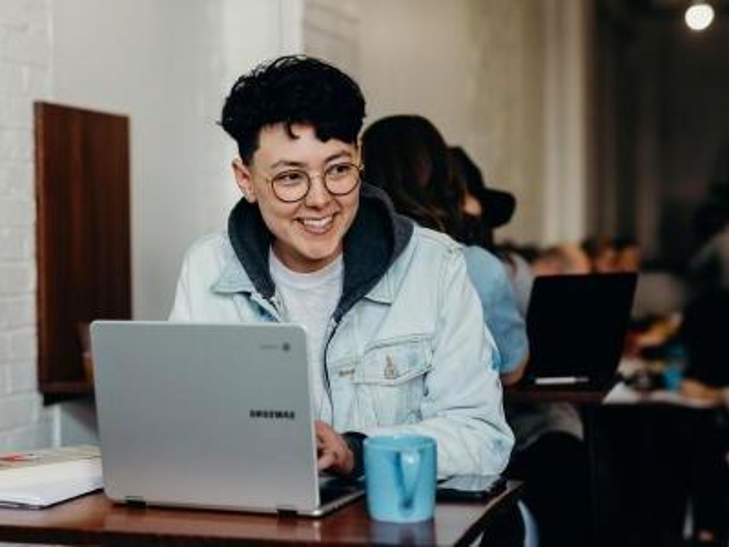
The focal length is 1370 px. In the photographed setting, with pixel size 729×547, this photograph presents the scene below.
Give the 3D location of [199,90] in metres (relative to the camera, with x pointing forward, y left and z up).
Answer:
(3.90, 0.47, 0.52)

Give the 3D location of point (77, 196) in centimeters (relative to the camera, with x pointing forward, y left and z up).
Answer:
(331, 70, 19)

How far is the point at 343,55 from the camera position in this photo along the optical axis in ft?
14.1

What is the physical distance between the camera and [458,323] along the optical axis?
207cm

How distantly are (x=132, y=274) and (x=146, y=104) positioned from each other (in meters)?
0.46

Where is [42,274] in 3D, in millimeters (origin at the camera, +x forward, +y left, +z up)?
(3182, 753, -2)

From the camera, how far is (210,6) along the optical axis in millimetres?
3919

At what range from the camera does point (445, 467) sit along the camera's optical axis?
192cm

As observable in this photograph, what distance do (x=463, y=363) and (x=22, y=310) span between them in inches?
56.2

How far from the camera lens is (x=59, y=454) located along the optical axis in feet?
6.33

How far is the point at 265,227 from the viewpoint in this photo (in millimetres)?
2207

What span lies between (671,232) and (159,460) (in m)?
12.0

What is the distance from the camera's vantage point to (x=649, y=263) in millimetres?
9784

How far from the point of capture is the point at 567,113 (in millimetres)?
8717

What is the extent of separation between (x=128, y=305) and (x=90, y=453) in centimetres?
165

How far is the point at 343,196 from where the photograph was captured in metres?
2.03

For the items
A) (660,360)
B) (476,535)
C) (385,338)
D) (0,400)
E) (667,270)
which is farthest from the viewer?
(667,270)

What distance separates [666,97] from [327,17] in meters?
9.48

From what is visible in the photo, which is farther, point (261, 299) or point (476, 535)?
point (261, 299)

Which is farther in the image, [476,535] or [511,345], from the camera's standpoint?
[511,345]

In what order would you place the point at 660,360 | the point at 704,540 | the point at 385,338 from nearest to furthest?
the point at 385,338, the point at 704,540, the point at 660,360

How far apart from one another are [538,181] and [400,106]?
3370 mm

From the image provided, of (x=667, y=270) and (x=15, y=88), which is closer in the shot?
(x=15, y=88)
